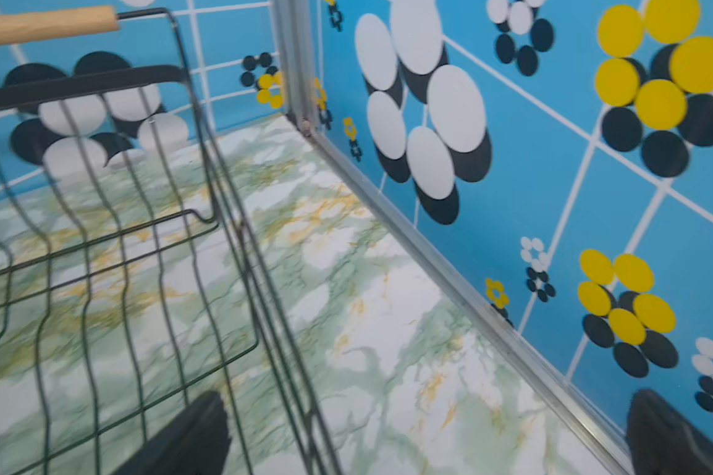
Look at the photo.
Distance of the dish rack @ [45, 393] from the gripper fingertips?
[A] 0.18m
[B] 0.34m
[B]

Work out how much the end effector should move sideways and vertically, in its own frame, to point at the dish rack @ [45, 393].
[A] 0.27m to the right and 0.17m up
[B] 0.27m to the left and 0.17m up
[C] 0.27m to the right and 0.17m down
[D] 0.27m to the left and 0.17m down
[D]

